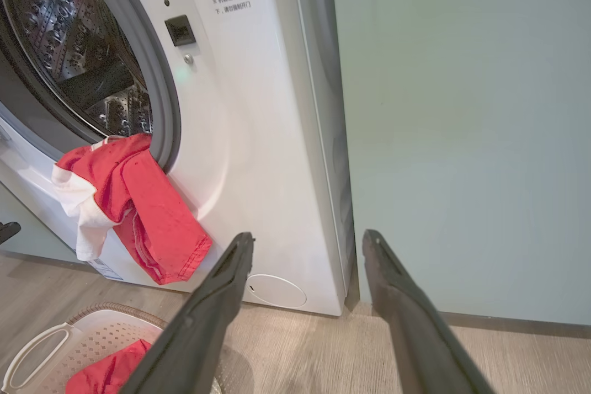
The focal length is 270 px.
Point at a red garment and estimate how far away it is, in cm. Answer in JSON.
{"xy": [115, 190], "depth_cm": 36.3}
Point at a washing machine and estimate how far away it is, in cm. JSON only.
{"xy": [206, 72], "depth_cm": 24.6}
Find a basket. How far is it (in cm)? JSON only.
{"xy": [110, 324], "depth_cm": 45.1}
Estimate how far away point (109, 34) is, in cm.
53.4
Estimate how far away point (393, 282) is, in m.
0.073
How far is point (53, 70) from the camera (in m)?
0.440
